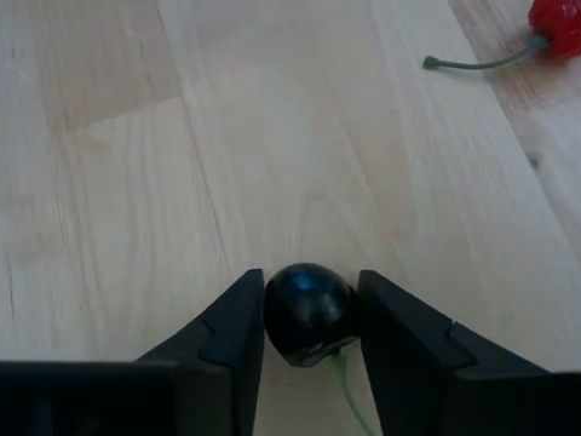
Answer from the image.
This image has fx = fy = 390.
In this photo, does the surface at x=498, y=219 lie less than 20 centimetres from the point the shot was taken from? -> Yes.
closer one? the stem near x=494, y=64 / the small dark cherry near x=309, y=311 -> The small dark cherry.
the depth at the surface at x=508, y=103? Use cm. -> 12.5 centimetres.
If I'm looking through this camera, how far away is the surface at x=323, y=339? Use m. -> 0.089 metres.
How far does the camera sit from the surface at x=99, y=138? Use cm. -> 12.3 centimetres.
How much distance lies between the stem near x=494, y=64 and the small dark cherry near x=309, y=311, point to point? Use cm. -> 9.9 centimetres.
